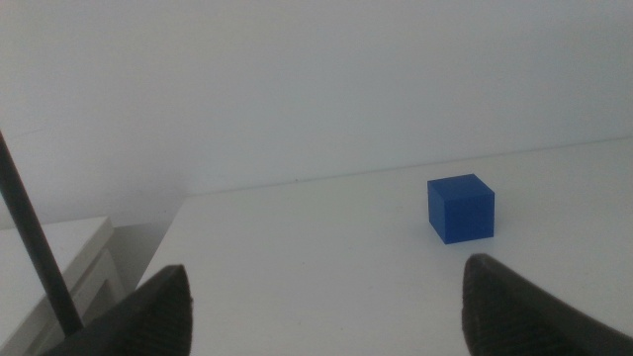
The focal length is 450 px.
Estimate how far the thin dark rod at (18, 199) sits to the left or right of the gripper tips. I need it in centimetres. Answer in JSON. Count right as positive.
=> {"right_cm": -24.6}
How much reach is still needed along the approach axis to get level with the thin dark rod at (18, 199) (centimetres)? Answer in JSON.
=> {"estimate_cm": 23.5}
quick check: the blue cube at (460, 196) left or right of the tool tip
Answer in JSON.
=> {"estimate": "right"}
